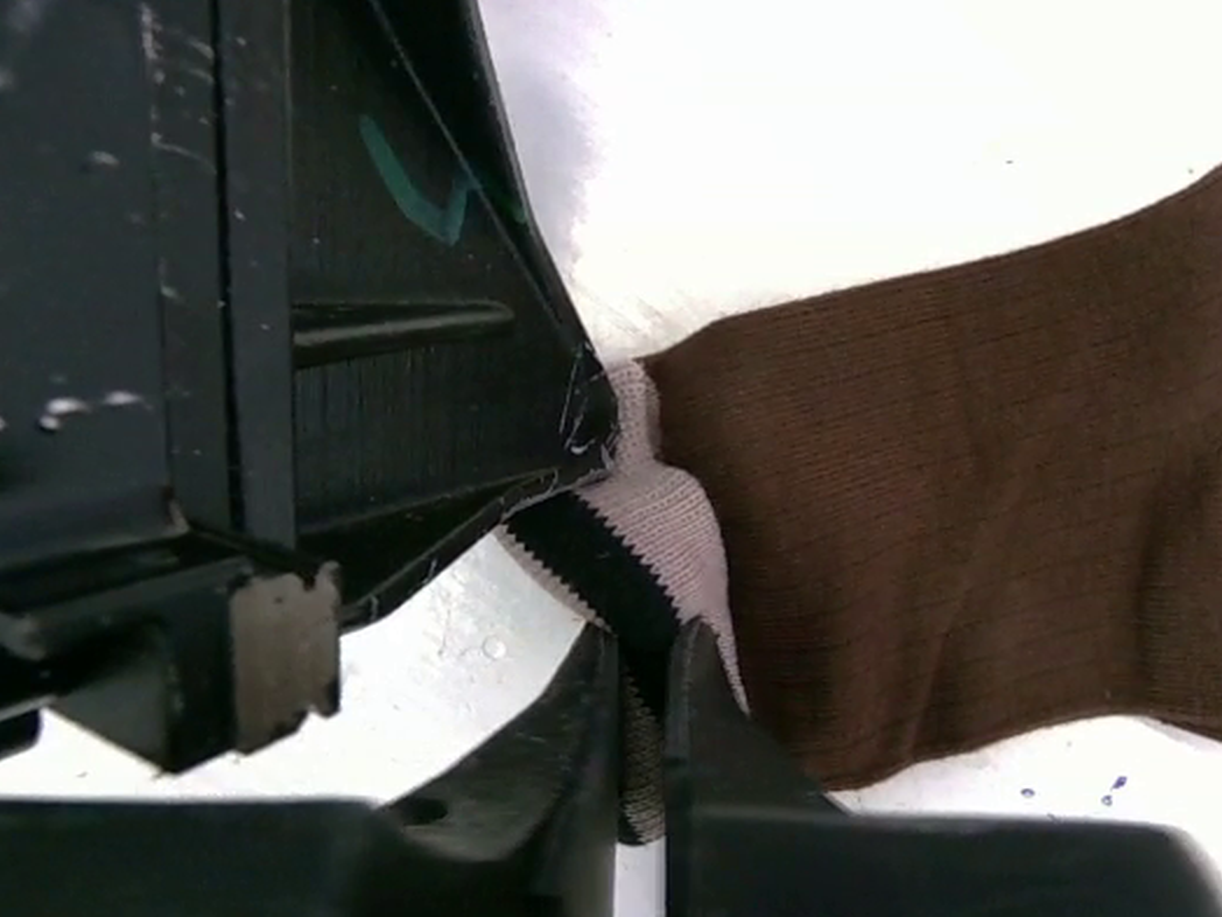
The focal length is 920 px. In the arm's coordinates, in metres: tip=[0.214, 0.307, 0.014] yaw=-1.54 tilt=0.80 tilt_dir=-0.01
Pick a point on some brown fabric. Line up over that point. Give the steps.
Brown fabric: pixel (1087, 474)
Where the gripper would land: (651, 642)
Gap right in the picture ≈ 0.073 m
Gap up in the picture ≈ 0.027 m
Picture right, in the arm's axes = (cos(yaw), sin(yaw)) = (cos(-1.54), sin(-1.54)) = (0.031, -1.000)
Picture up, in the arm's axes = (-sin(yaw), cos(yaw)) = (1.000, 0.031)
Move = gap right × picture right + gap up × picture up = 0.073 × (0.031, -1.000) + 0.027 × (1.000, 0.031) = (0.029, -0.072) m
New position = tip + move = (0.214, 0.307) + (0.029, -0.072) = (0.243, 0.235) m
Distance to move = √(0.029² + (-0.072)²) = 0.078 m
Lined up before moving (within 0.02 m)? 0.078 ≥ 0.02, so no
